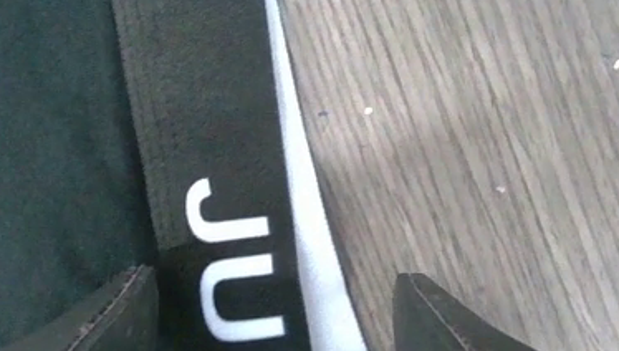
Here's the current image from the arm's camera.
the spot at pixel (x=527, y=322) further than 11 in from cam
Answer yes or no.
no
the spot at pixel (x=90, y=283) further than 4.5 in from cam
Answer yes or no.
yes
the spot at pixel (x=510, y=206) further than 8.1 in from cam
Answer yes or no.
no
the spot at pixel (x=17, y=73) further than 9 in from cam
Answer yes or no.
no
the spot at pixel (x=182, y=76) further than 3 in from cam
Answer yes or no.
yes
